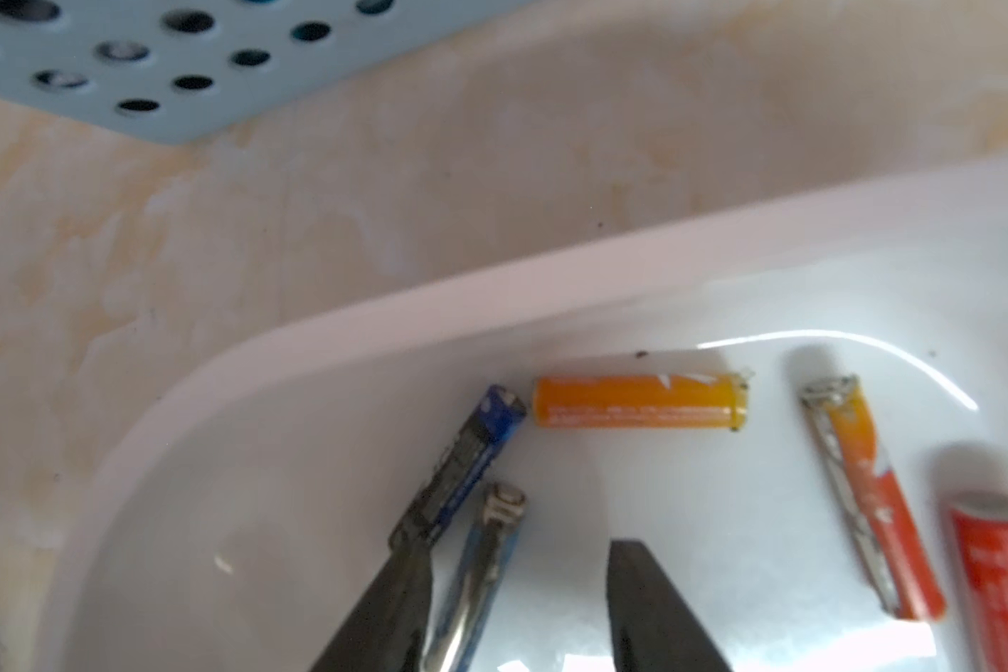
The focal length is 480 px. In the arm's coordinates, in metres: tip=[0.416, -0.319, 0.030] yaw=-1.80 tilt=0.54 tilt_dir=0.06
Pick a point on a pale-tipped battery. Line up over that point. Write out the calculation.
Pale-tipped battery: at (487, 552)
Spot straight below the gripper: (528, 532)
Gap right in the picture ~ -0.009 m
Gap up in the picture ~ -0.003 m
Picture right, in the arm's axes = (cos(yaw), sin(yaw)) = (cos(-1.80), sin(-1.80)) = (-0.227, -0.974)
Picture up, in the arm's axes = (-sin(yaw), cos(yaw)) = (0.974, -0.227)
Move = gap right * picture right + gap up * picture up = -0.009 * (-0.227, -0.974) + (-0.003) * (0.974, -0.227) = (-0.001, 0.009) m
Goal = tip + move = (0.416, -0.319) + (-0.001, 0.009) = (0.415, -0.310) m
Distance to move = sqrt((-0.001)**2 + 0.009**2) = 0.009 m
Lined up already (within 0.02 m)? 0.009 < 0.02, so yes
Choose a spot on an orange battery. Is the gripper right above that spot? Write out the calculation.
Orange battery: at (676, 401)
Spot straight below the gripper: (528, 532)
Gap right in the picture ~ 0.032 m
Gap up in the picture ~ 0.030 m
Picture right, in the arm's axes = (cos(yaw), sin(yaw)) = (cos(-1.80), sin(-1.80)) = (-0.227, -0.974)
Picture up, in the arm's axes = (-sin(yaw), cos(yaw)) = (0.974, -0.227)
Move = gap right * picture right + gap up * picture up = 0.032 * (-0.227, -0.974) + 0.030 * (0.974, -0.227) = (0.022, -0.038) m
Goal = tip + move = (0.416, -0.319) + (0.022, -0.038) = (0.438, -0.357) m
Distance to move = sqrt(0.022**2 + (-0.038)**2) = 0.044 m
Lined up (within 0.02 m)? 0.044 >= 0.02, so no
